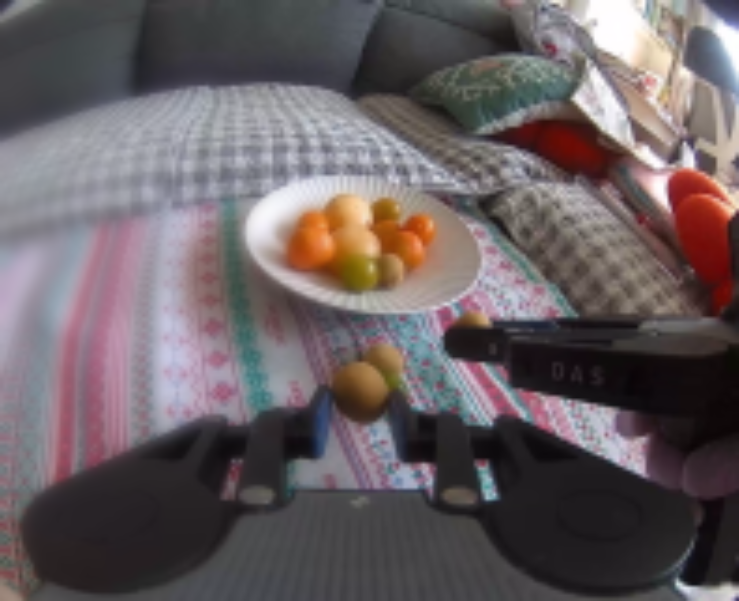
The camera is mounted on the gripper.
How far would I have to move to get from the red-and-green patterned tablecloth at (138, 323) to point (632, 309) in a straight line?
about 47.4 centimeters
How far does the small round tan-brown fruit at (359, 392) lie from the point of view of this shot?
about 14.6 centimeters
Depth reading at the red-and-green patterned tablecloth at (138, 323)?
about 23.0 centimeters
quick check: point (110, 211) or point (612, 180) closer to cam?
point (110, 211)
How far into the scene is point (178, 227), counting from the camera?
about 31.5 centimeters
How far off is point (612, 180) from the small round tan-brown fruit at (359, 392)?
about 66.1 centimeters
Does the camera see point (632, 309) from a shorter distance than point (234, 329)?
no
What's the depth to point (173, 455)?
about 7.7 centimeters
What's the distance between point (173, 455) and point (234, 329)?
about 17.7 centimeters
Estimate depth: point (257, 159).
about 36.1 centimeters
